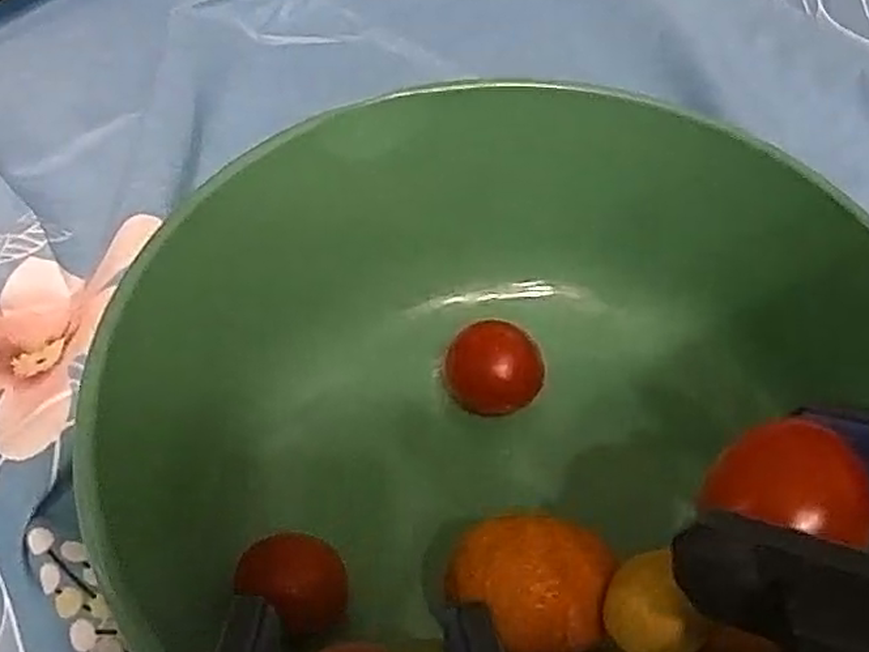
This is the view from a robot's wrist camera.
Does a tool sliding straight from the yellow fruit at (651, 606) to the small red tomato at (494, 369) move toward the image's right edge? No
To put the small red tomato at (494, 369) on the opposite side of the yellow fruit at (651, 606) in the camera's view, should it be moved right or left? Right
